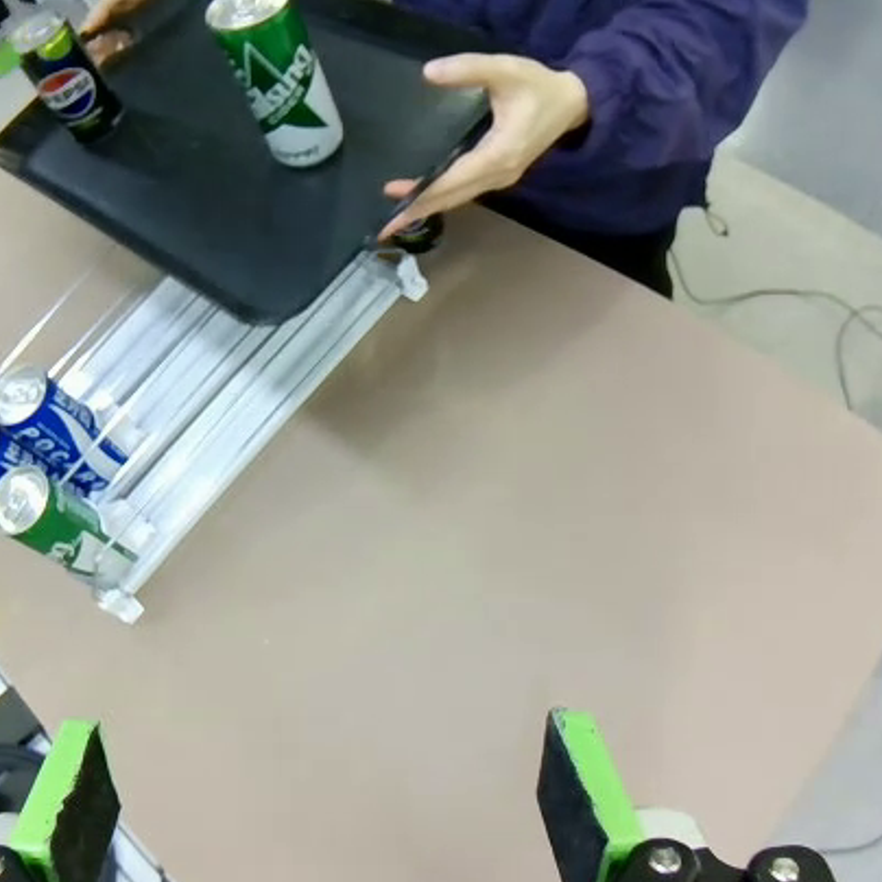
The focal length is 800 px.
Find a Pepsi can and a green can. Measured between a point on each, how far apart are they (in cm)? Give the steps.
Pepsi can: pixel (53, 424), depth ≈ 57.9 cm
Green can: pixel (44, 516), depth ≈ 52.1 cm
Difference across the image ≈ 6.9 cm
Depth difference = 57.9 − 52.1 = 5.8 cm
Straight-line distance = √(difference across the image² + depth difference²) = √(6.9² + 5.8²) = 9.0 cm
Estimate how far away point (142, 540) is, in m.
0.637
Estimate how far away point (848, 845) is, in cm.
112.4
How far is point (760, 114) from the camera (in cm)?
171.5
